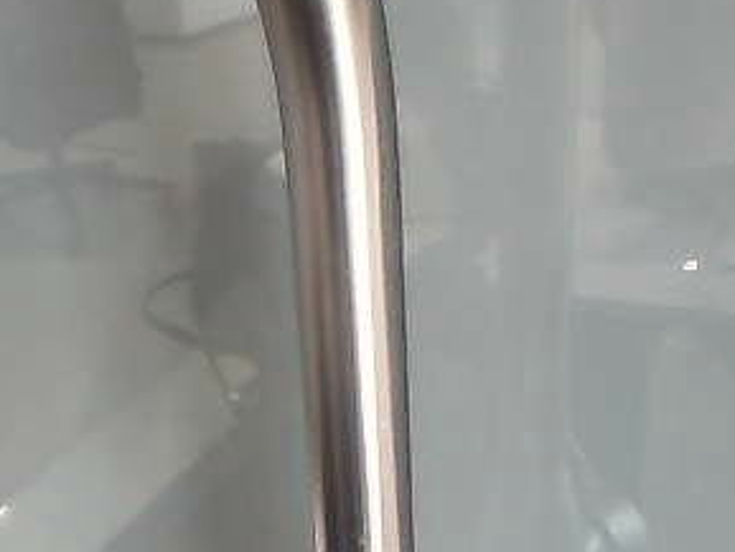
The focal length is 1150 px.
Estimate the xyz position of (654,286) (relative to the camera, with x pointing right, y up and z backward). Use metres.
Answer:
(0.074, -0.003, -0.295)

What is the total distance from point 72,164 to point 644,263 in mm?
175

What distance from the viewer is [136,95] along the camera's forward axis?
1.104 feet

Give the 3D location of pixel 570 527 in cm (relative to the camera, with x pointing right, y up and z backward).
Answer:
(5.9, -7.3, -33.2)

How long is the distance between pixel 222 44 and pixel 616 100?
0.109 m

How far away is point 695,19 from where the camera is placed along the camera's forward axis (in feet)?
0.877

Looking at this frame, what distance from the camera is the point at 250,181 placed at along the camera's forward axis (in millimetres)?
331

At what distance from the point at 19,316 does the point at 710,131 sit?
9.17 inches

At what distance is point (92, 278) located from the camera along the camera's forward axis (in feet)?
1.212

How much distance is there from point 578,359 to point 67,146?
16.6 cm

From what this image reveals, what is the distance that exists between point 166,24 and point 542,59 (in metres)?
0.107

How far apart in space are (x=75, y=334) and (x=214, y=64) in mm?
112

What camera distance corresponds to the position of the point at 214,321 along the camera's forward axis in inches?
14.00

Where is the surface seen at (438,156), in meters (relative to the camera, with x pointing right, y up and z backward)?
(0.019, 0.031, -0.304)

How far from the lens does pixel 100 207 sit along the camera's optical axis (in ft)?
1.173

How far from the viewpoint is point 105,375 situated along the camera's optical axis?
382 millimetres

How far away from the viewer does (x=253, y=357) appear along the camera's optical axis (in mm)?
354

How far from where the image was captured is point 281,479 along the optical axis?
1.206 feet

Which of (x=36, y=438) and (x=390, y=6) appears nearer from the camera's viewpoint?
(x=390, y=6)
